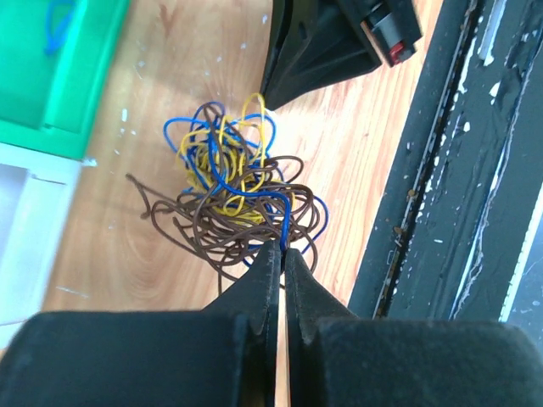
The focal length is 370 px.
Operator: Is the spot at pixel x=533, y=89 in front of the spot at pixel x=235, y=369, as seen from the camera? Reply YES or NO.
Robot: NO
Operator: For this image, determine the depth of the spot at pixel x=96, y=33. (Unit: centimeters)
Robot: 22.1
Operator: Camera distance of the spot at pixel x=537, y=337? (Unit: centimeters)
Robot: 35.3
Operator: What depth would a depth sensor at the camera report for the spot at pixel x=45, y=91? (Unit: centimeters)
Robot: 24.9
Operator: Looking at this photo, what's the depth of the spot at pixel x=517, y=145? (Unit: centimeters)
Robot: 32.9
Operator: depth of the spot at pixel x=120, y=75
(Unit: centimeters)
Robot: 26.1
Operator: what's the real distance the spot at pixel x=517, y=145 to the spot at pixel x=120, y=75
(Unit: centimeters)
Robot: 34.3
